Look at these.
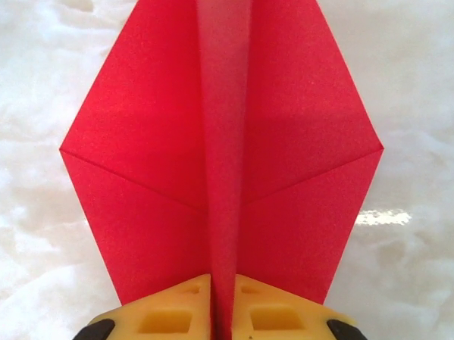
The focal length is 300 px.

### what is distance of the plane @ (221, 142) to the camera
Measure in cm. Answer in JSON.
{"value_cm": 9.5}

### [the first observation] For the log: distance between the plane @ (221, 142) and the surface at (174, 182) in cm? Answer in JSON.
{"value_cm": 1.9}

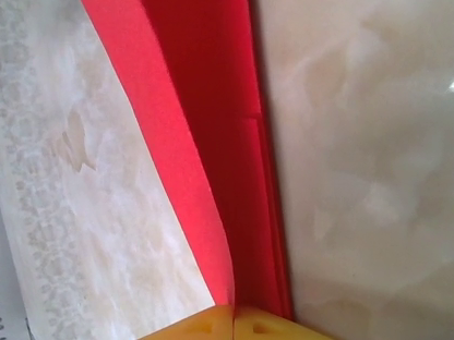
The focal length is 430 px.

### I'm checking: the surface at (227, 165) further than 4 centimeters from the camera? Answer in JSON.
{"value": true}

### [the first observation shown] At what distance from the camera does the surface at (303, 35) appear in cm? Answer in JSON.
{"value_cm": 9.6}

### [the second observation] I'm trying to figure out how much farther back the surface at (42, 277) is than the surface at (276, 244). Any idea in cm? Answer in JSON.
{"value_cm": 30.6}

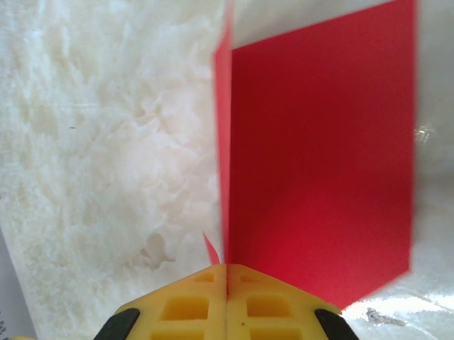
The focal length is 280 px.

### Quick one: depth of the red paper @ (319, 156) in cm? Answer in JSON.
{"value_cm": 12.1}

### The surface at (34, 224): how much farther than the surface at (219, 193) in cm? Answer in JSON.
{"value_cm": 23.7}

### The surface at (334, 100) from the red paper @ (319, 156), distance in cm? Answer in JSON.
{"value_cm": 2.4}

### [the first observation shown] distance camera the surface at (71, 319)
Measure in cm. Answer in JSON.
{"value_cm": 9.4}

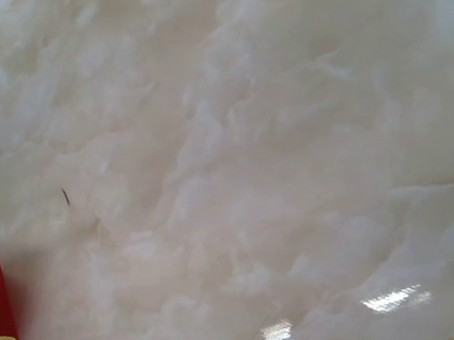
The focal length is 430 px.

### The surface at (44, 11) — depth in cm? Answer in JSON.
{"value_cm": 27.0}

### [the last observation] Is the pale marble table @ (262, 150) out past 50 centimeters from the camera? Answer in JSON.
{"value": false}

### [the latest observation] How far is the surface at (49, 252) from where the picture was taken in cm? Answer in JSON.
{"value_cm": 22.9}

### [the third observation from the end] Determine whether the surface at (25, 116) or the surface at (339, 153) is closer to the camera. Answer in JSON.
{"value": "surface at (339, 153)"}

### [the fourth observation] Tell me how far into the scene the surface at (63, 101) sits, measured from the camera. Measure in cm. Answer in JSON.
{"value_cm": 24.7}

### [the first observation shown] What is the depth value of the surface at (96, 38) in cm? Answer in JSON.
{"value_cm": 10.4}

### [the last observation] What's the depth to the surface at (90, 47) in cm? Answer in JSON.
{"value_cm": 24.6}

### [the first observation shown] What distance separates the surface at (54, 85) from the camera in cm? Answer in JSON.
{"value_cm": 10.2}

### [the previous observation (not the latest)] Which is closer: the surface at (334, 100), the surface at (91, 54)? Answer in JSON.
{"value": "surface at (334, 100)"}

